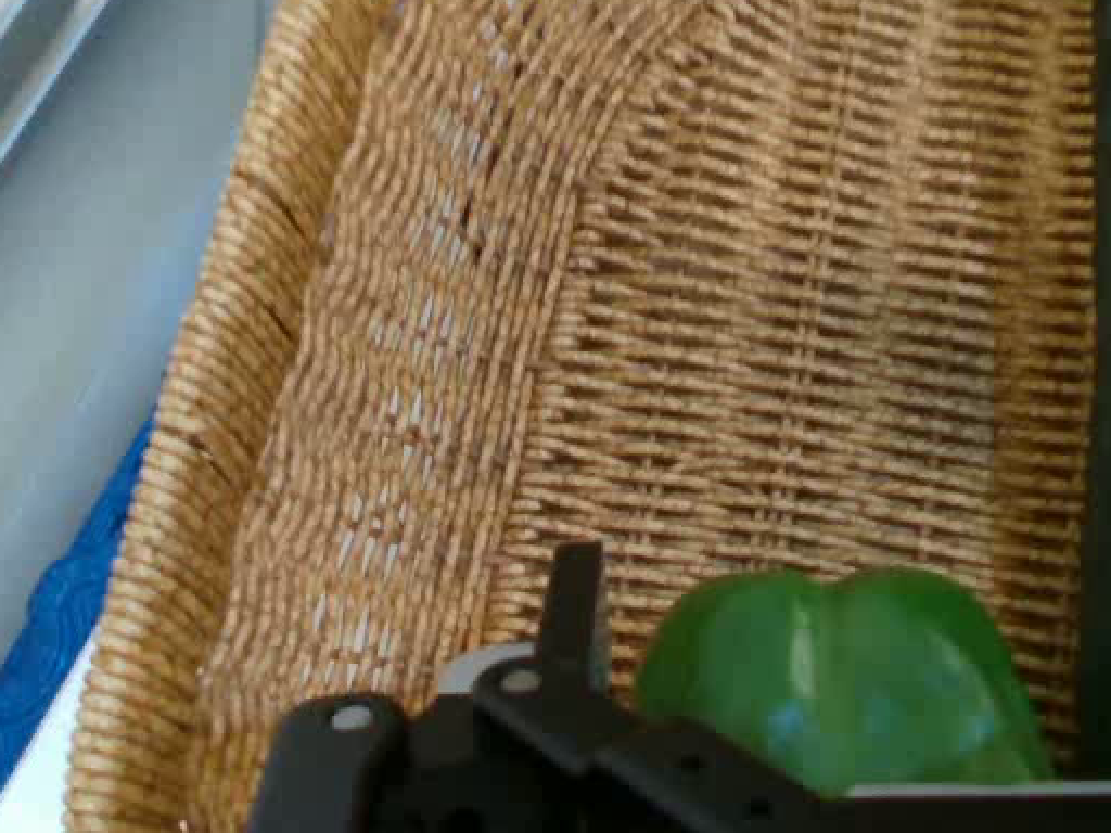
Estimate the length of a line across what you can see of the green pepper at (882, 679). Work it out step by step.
True size ≈ 5.8 cm
Opposite edges: (634, 685), (1018, 677)
Size in the image = sqrt((1018 - 634)^2 + (685 - 677)^2) = 384 px
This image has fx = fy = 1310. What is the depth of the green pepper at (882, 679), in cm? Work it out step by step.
Depth = focal length * true size / size in the image = 1310 * 5.8 / 384 = 19.8 cm
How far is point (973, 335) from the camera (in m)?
0.270
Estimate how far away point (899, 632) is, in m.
0.193
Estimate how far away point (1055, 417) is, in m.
0.263
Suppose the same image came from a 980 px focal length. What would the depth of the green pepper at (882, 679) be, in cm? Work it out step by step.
Depth = focal length * true size / size in the image = 980 * 5.8 / 384 = 14.8 cm
